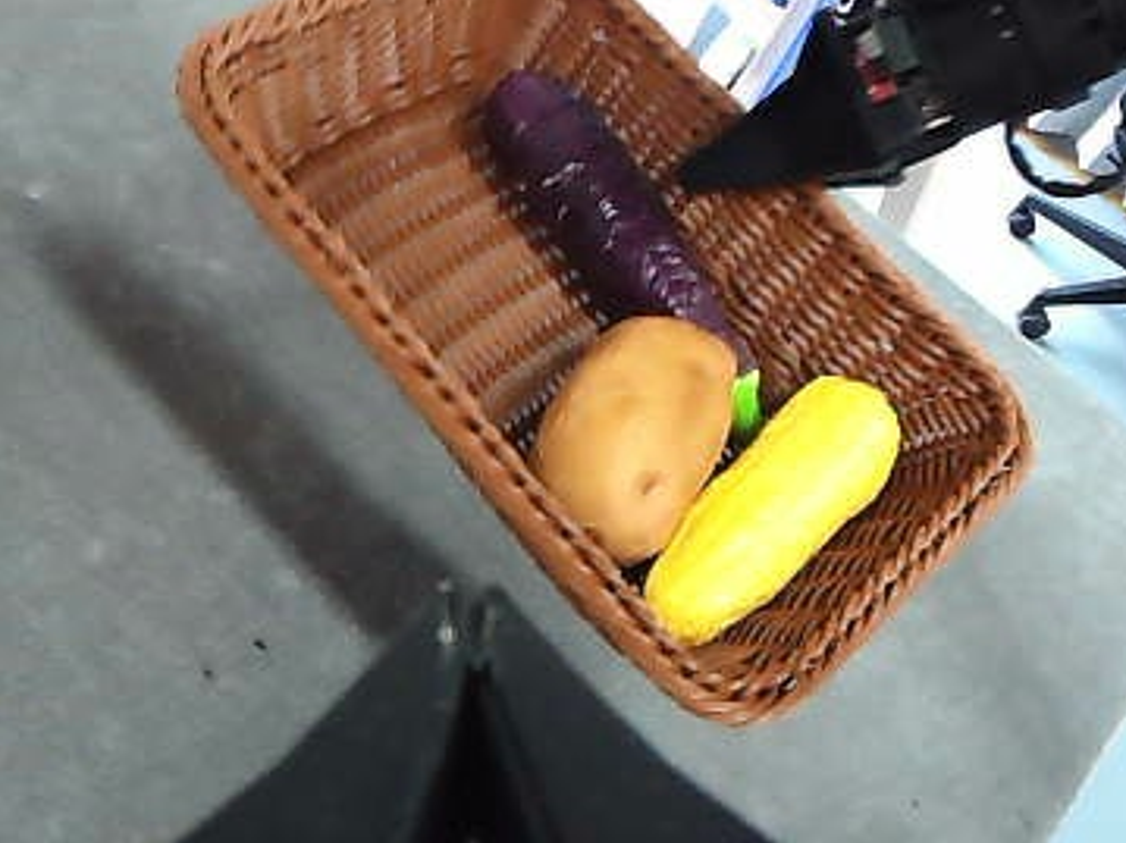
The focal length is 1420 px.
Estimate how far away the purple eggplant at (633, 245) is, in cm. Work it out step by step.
True size ≈ 4.3 cm
Edge pixels: (586, 280), (670, 219)
Size in pixels = √((670 - 586)² + (280 - 219)²) = 104 px
Depth = focal length × true size / size in pixels = 1420 × 4.3 / 104 = 58.7 cm
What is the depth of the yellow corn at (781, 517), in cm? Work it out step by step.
True size ≈ 4.5 cm
Edge pixels: (728, 464), (817, 553)
Size in pixels = √((817 - 728)² + (553 - 464)²) = 126 px
Depth = focal length × true size / size in pixels = 1420 × 4.5 / 126 = 50.7 cm
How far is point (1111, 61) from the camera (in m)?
0.459
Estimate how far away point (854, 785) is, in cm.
59.1
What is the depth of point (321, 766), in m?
0.094
